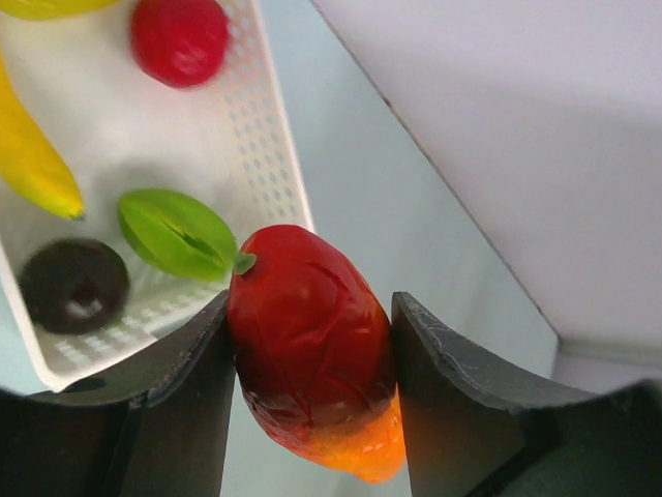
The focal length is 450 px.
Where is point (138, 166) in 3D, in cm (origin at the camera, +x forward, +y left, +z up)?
(34.8, 15.2, 6.5)

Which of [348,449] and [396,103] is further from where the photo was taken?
[396,103]

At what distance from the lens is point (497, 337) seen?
2.387ft

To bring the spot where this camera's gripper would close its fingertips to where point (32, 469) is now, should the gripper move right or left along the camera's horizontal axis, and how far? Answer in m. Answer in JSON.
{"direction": "left", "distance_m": 0.028}

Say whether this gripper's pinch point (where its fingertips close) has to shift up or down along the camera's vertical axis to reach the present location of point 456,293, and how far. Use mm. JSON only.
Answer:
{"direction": "down", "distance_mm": 46}

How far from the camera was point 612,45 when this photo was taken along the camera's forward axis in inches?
15.81

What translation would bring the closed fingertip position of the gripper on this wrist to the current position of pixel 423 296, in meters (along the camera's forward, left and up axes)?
(0.446, -0.127, -0.045)

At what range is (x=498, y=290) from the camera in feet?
2.42

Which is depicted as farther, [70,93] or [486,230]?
[486,230]

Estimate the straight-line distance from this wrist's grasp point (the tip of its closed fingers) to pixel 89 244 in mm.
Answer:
198

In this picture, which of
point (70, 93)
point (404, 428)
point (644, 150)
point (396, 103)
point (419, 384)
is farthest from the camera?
point (396, 103)

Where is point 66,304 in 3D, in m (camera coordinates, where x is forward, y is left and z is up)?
(0.260, 0.157, -0.034)

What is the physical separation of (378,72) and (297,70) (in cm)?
11.9

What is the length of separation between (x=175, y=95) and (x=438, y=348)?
34.7 cm

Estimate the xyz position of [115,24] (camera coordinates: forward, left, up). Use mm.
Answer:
(338, 166, 173)

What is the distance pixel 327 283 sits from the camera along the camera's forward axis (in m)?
0.12

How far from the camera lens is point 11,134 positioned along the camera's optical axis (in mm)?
261

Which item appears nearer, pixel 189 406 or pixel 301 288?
pixel 189 406

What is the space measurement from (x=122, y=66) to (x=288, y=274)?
30.7 centimetres

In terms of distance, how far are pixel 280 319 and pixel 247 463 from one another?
1.152 feet

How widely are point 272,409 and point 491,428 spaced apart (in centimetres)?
6.8

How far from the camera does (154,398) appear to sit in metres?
0.07

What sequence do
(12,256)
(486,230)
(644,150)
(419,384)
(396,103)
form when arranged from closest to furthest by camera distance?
(419,384) < (12,256) < (644,150) < (396,103) < (486,230)

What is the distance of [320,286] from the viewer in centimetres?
11.6

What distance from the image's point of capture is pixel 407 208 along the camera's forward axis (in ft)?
1.90

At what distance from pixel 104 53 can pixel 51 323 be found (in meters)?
0.21

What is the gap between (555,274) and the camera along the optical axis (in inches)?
29.07
